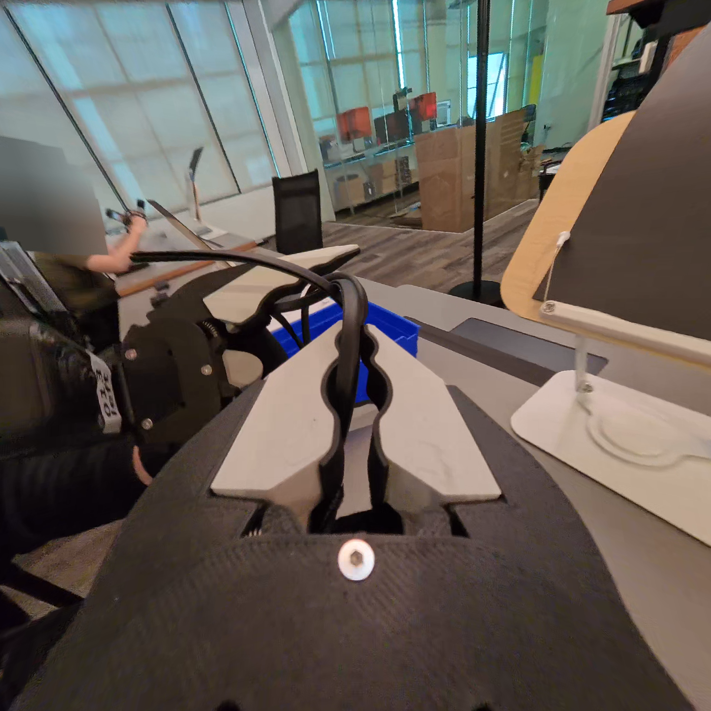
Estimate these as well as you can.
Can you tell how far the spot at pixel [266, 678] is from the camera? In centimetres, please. Approximately 3.8 centimetres
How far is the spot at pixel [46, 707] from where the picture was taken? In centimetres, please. Approximately 3.8 centimetres
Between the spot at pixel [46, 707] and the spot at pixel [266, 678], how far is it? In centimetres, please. Approximately 2.8 centimetres
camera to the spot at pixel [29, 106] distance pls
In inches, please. Approximately 125.8 inches
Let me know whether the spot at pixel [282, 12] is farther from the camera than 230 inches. No
